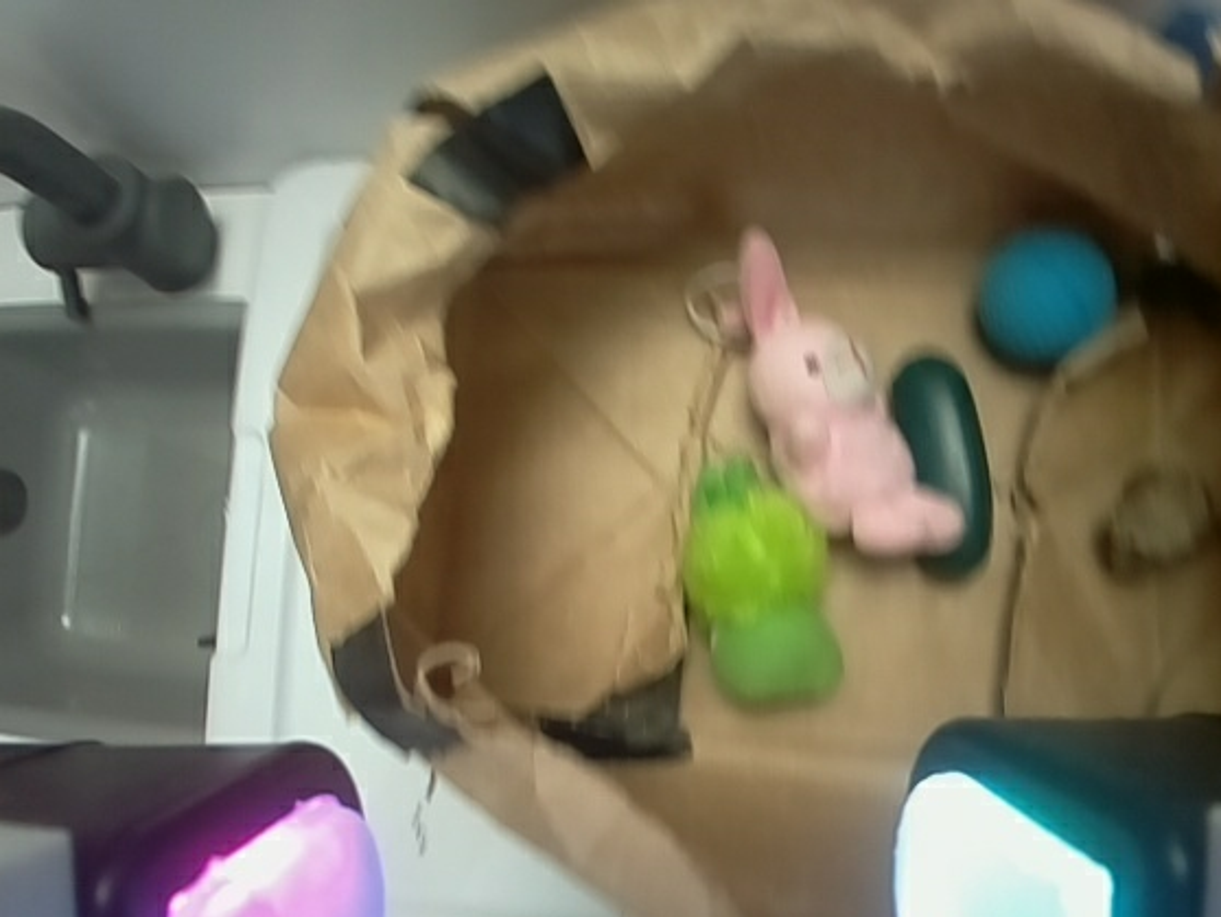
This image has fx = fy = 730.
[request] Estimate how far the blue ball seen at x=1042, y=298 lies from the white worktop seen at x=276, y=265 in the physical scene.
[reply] My estimate is 26.3 centimeters.
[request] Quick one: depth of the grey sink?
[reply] Approximately 34.5 centimeters.
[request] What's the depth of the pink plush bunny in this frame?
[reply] I'd estimate 20.2 centimeters.
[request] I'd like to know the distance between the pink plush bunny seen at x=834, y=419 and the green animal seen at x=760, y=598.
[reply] Around 5.5 centimeters, point to point.
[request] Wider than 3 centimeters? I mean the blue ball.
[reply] yes
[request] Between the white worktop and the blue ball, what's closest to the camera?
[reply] The blue ball is closest.
